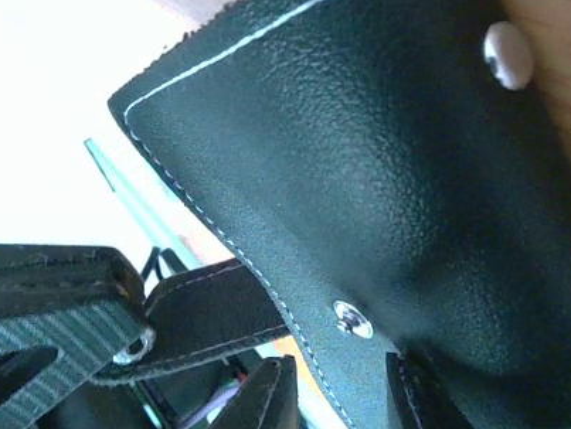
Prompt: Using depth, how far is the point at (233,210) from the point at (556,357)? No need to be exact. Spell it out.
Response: Two inches.

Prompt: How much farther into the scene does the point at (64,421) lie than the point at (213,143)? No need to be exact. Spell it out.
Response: Twelve inches.

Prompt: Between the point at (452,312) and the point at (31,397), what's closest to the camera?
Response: The point at (452,312).

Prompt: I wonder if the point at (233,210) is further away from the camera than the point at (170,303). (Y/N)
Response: N.

